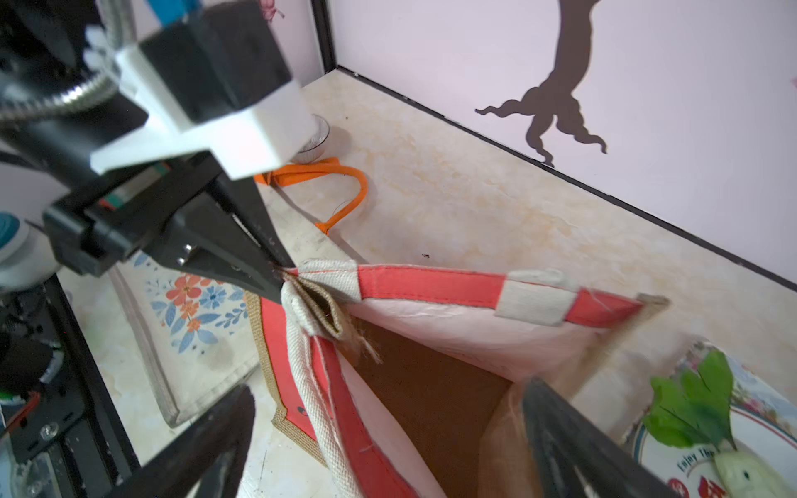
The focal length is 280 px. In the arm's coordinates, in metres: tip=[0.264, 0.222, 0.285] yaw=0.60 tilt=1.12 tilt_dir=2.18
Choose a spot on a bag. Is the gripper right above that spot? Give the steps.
Bag: pixel (424, 327)
Where the gripper would land: (396, 448)
Error right in the picture ≈ 0.022 m
Error up in the picture ≈ 0.057 m
Picture right, in the arm's axes = (cos(yaw), sin(yaw)) = (cos(0.60), sin(0.60)) = (0.825, 0.565)
Picture up, in the arm's axes = (-sin(yaw), cos(yaw)) = (-0.565, 0.825)
Move = error right × picture right + error up × picture up = 0.022 × (0.825, 0.565) + 0.057 × (-0.565, 0.825) = (-0.014, 0.059) m
Target = tip + move = (0.264, 0.222) + (-0.014, 0.059) = (0.250, 0.281) m
Distance to move = √((-0.014)² + 0.059²) = 0.061 m
Lined up (within 0.02 m)? 0.061 ≥ 0.02, so no
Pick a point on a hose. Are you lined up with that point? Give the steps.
Hose: pixel (79, 97)
Where the gripper would land: (396, 448)
Error right in the picture ≈ -0.138 m
Error up in the picture ≈ 0.103 m
Picture right, in the arm's axes = (cos(yaw), sin(yaw)) = (cos(0.60), sin(0.60)) = (0.825, 0.565)
Picture up, in the arm's axes = (-sin(yaw), cos(yaw)) = (-0.565, 0.825)
Move = error right × picture right + error up × picture up = -0.138 × (0.825, 0.565) + 0.103 × (-0.565, 0.825) = (-0.172, 0.007) m
Target = tip + move = (0.264, 0.222) + (-0.172, 0.007) = (0.092, 0.229) m
Distance to move = √((-0.172)² + 0.007²) = 0.172 m
Lined up (within 0.02 m)? 0.172 ≥ 0.02, so no
